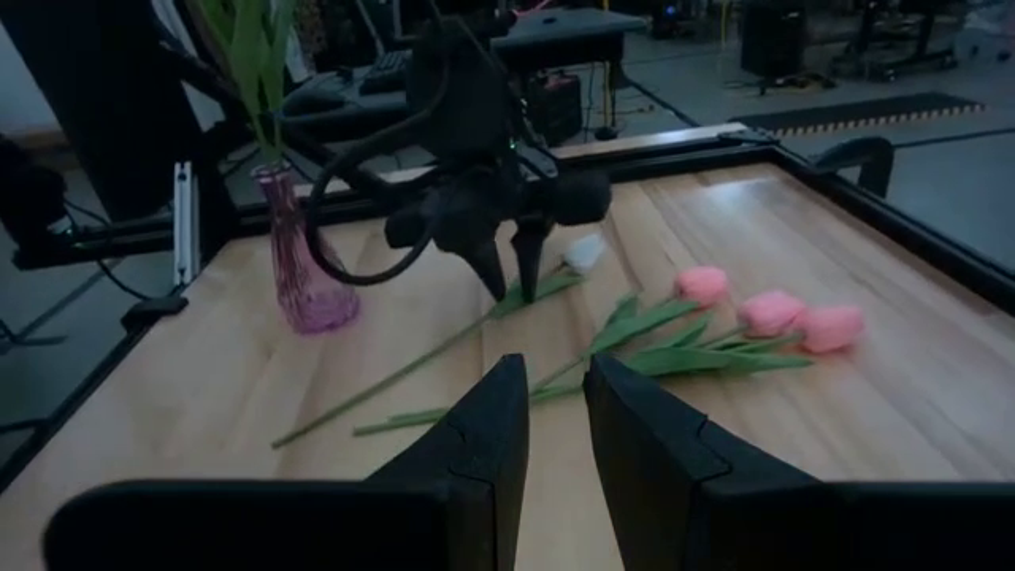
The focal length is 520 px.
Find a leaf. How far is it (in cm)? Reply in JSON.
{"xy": [625, 327], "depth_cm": 40.2}
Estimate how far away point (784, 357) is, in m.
0.350
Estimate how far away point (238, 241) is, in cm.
65.7
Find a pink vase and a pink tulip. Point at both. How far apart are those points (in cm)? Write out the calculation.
Pink vase: at (319, 302), depth ≈ 45.0 cm
Pink tulip: at (703, 284), depth ≈ 42.0 cm
Difference across the image ≈ 32.6 cm
Depth difference = 45.0 - 42.0 = 3.0 cm
Distance = √(difference across the image² + depth difference²) = √(32.6² + 3.0²) = 32.7 cm
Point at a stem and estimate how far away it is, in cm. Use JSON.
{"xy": [386, 383], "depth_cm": 39.1}
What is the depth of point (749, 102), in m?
3.595
